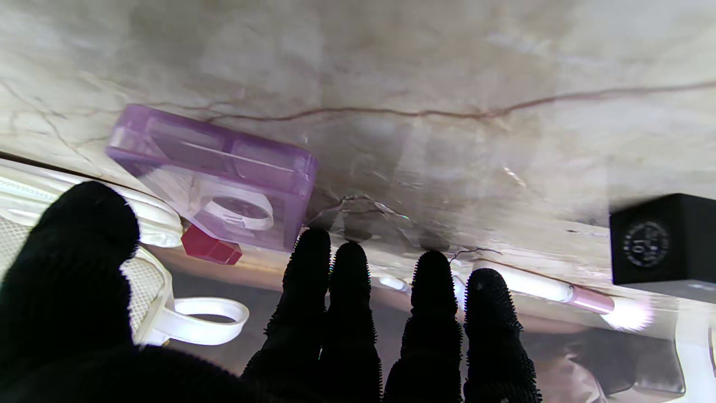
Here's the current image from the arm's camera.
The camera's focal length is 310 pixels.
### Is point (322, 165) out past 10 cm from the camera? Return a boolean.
false

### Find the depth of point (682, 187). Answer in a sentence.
The distance between the camera and point (682, 187) comes out to 6.1 cm.

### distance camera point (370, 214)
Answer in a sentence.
From the lens, point (370, 214) is about 11.2 cm away.

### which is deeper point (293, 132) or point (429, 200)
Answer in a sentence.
Ranking point (293, 132) and point (429, 200) by depth, the farther comes out as point (429, 200).

